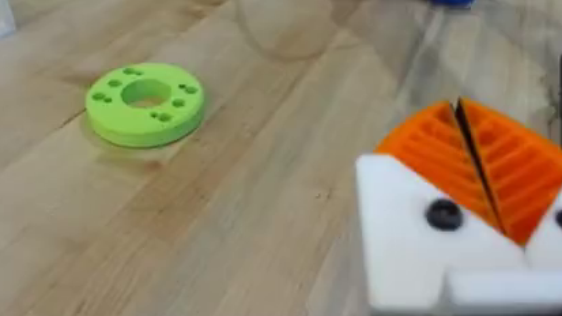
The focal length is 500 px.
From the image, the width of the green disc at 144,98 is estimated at 9 centimeters.
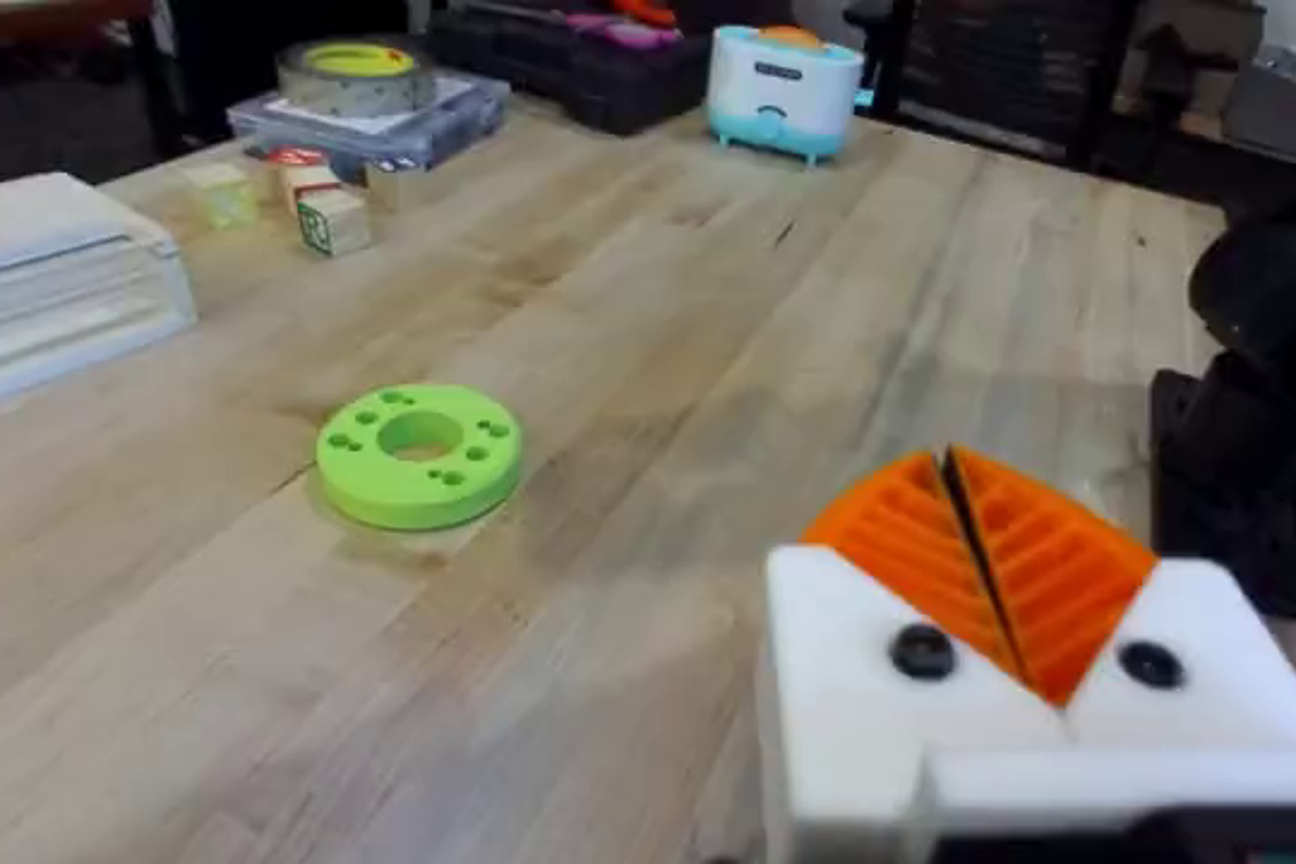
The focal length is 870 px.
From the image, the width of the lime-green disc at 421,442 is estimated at 9 centimeters.
